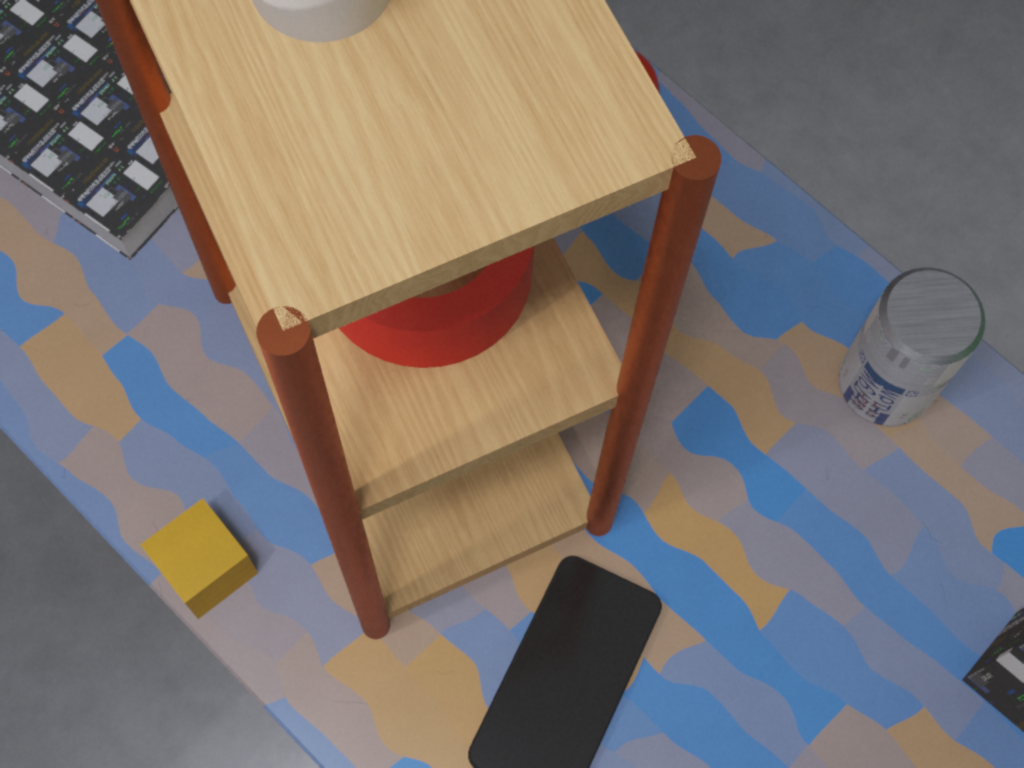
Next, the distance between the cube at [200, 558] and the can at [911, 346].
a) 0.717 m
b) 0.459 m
b) 0.459 m
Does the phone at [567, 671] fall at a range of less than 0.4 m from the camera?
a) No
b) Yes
a) No
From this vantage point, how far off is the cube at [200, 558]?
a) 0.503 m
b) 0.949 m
b) 0.949 m
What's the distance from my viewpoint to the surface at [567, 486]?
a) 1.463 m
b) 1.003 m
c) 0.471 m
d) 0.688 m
b) 1.003 m
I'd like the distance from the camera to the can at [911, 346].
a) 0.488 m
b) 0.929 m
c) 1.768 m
b) 0.929 m
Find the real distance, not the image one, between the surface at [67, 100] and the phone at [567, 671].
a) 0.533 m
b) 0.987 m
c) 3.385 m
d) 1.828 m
a) 0.533 m
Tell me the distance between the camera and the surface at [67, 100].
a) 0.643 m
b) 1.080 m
b) 1.080 m
